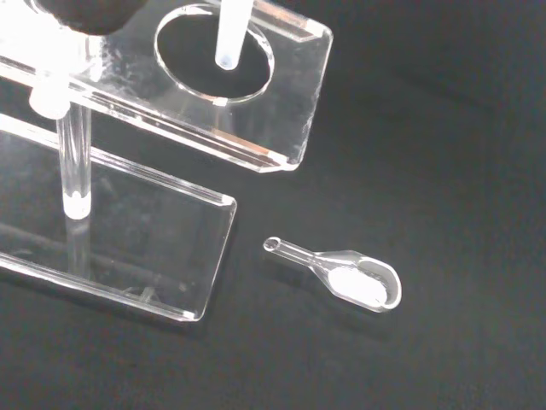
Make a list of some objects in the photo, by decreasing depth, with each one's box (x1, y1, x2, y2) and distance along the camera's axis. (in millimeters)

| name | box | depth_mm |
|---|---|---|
| clear glass weighing funnel | [264, 237, 402, 313] | 379 |
| clear acrylic rack | [0, 0, 332, 321] | 334 |
| clear glass test tube | [56, 103, 91, 220] | 242 |
| clear glass weighing funnel | [0, 0, 332, 172] | 183 |

